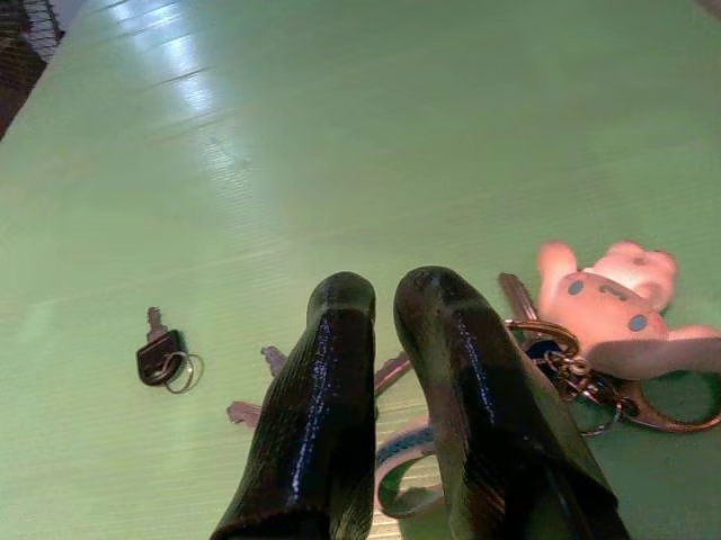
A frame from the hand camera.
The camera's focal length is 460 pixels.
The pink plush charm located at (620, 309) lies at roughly 12.2 cm from the camera.
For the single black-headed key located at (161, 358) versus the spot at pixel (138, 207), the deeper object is the spot at pixel (138, 207).
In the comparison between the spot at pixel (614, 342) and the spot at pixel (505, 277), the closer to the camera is the spot at pixel (614, 342).
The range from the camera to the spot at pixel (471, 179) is 18.4 cm.
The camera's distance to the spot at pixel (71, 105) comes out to 33.8 cm.
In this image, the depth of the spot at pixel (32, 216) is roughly 26.4 cm.
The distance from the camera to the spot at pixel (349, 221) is 18.9 cm.
